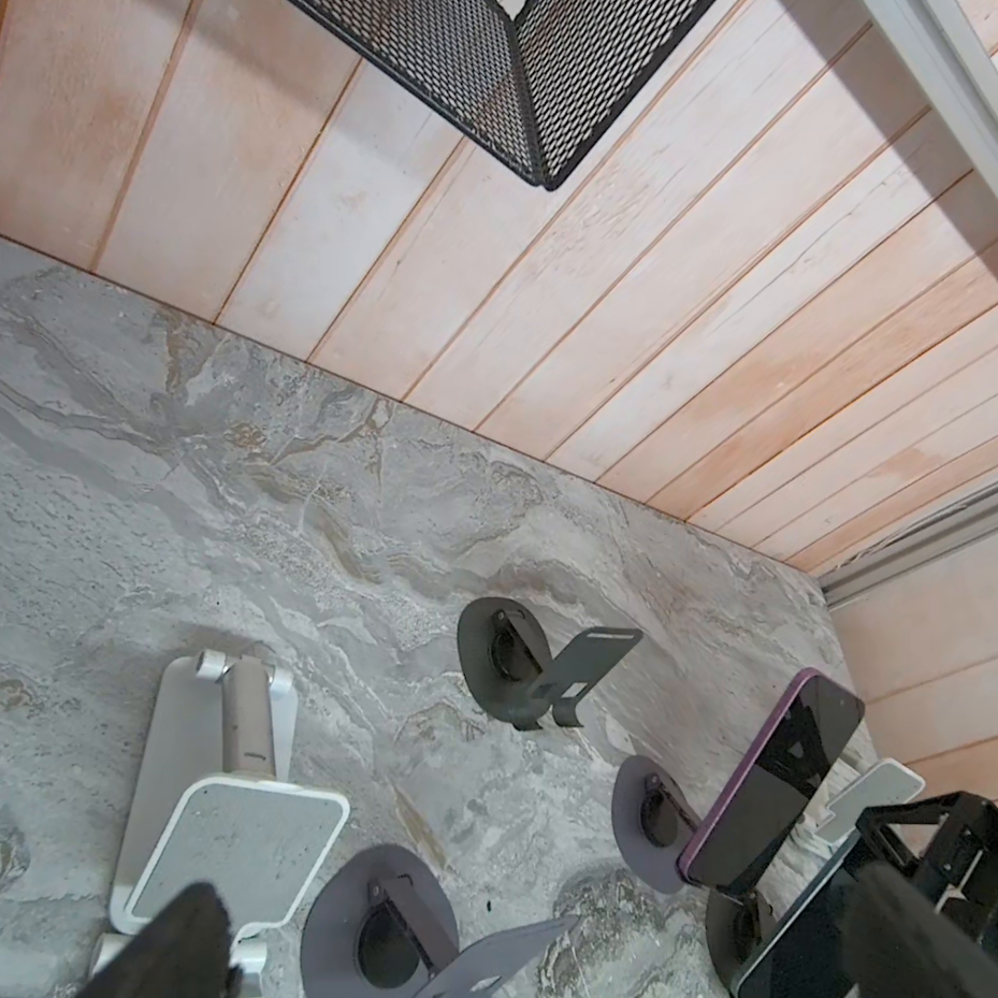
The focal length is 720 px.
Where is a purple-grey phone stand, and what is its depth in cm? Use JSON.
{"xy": [390, 975], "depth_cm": 34.9}
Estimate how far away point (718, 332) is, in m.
0.562
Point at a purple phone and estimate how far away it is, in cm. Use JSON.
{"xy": [806, 734], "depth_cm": 45.4}
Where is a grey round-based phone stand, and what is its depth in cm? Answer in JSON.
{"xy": [648, 806], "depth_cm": 51.6}
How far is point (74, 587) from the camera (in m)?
0.338
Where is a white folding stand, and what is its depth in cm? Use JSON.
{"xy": [226, 823], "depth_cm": 27.2}
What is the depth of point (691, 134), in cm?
43.0
